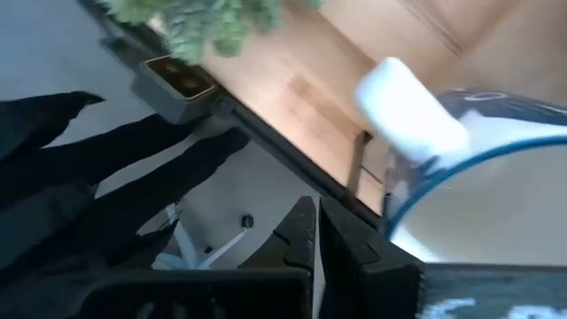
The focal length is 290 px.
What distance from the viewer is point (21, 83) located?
136.7 cm

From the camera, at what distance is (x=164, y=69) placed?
0.211 metres

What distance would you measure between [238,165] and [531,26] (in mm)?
1111

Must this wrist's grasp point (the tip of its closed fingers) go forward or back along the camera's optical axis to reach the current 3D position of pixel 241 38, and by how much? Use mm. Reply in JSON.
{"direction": "forward", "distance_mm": 27}

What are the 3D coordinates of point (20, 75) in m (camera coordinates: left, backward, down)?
(1.270, -1.348, -0.398)

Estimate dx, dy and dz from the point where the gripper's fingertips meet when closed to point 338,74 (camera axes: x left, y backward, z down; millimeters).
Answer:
(-28, -111, -84)

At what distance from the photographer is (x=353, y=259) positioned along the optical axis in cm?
6.3

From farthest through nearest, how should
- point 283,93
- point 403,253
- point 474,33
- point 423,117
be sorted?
point 283,93 → point 474,33 → point 423,117 → point 403,253

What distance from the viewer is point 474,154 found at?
0.271 feet

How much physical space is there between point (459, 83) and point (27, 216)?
0.664 meters

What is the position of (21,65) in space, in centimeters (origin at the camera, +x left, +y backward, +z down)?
(124.0, -132.1, -44.0)

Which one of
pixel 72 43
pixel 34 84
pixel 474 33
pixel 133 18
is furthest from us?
pixel 34 84

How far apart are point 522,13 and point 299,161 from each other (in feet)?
0.578

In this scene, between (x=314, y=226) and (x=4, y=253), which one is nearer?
(x=314, y=226)

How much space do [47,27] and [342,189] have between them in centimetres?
154.0

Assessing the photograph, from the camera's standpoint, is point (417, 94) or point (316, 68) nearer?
point (417, 94)

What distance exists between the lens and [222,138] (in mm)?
1116

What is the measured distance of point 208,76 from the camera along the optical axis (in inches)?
9.47

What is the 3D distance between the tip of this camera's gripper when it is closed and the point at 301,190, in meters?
1.069

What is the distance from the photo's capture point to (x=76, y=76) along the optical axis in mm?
1269

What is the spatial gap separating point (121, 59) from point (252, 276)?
0.773ft

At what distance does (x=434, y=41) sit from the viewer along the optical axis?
0.195 metres

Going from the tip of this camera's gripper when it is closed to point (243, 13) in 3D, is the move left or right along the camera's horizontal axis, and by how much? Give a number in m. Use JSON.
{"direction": "left", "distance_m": 0.030}

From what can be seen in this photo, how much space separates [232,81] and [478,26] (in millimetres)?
183

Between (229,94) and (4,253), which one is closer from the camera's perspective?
(229,94)

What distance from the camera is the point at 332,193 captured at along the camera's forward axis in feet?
0.869

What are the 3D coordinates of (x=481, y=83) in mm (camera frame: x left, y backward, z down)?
(-106, -157, -42)
